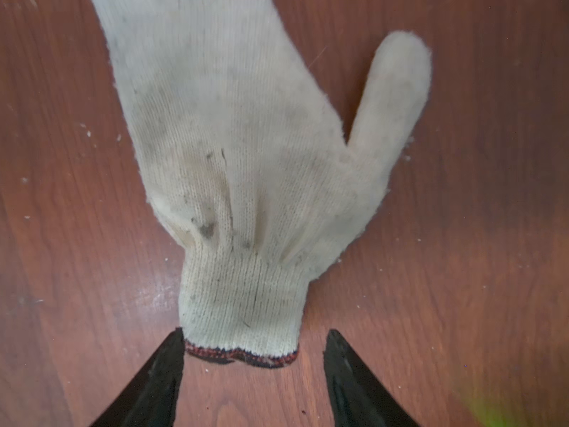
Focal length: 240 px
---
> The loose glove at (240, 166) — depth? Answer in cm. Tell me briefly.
About 10 cm.
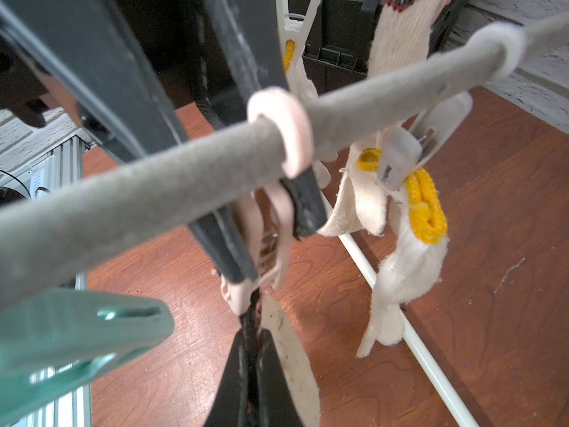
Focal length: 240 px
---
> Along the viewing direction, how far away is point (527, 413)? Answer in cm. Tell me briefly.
Its depth is about 24 cm.
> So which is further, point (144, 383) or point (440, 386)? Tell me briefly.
Point (144, 383) is further away.
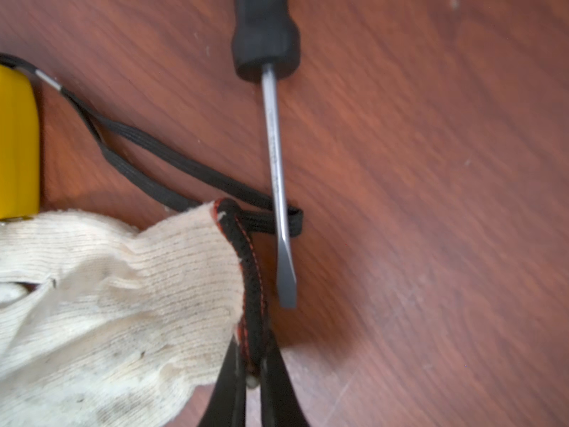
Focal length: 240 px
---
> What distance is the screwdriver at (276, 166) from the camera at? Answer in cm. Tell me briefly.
Roughly 8 cm.
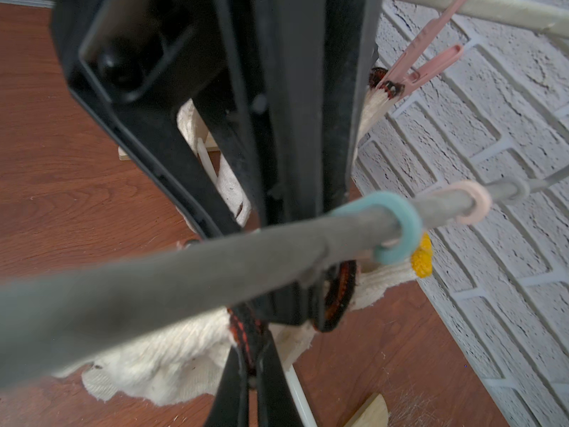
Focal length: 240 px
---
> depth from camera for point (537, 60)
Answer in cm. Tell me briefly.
Its depth is about 33 cm.
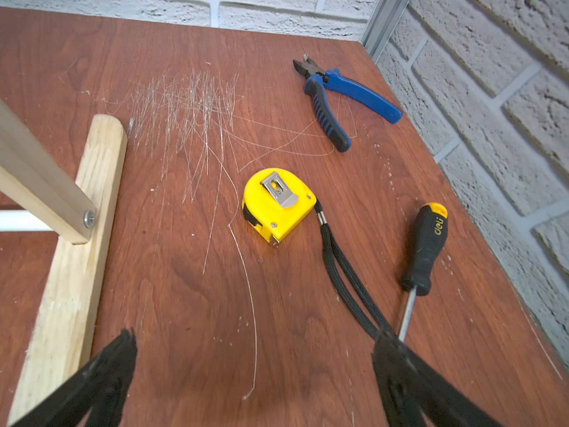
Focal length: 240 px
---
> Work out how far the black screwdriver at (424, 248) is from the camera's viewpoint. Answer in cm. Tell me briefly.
It's roughly 23 cm from the lens.
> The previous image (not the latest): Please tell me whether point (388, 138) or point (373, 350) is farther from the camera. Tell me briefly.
Point (388, 138) is more distant.
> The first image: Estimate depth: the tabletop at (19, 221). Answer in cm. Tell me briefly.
11 cm.
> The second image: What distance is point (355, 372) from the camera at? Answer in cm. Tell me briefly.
Somewhere near 27 cm.
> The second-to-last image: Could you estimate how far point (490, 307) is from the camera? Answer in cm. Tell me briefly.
Depth: 43 cm.
